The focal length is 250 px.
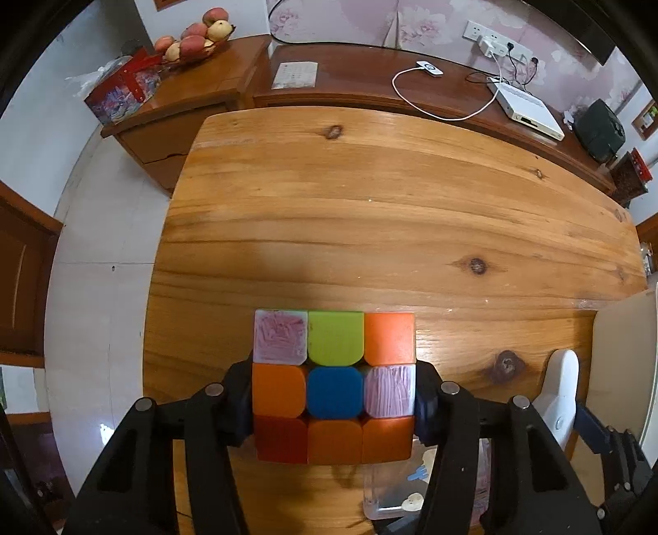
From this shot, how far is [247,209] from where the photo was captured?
0.487 ft

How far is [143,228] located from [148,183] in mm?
247

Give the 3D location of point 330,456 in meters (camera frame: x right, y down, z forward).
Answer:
(0.000, 0.063, 0.072)

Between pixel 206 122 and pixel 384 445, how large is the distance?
0.810ft

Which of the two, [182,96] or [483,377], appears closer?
[483,377]

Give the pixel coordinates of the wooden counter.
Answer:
(370, 197)

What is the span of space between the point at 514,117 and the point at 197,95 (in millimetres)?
960

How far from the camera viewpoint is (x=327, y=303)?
0.444ft

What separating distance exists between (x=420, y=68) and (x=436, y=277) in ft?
2.944

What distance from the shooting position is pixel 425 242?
0.146 meters

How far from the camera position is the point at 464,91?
0.602 m

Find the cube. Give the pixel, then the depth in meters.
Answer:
(334, 387), 0.078 meters

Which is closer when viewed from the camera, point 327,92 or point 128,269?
point 327,92

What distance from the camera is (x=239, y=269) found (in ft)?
0.455

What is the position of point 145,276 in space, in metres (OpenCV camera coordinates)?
(-0.721, 0.003, 0.803)

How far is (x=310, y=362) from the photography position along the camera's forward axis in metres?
0.081

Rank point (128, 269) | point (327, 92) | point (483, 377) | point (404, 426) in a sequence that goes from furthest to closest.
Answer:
point (128, 269) > point (327, 92) > point (483, 377) > point (404, 426)

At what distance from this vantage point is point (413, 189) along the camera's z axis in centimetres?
15.6

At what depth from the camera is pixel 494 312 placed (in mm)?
136
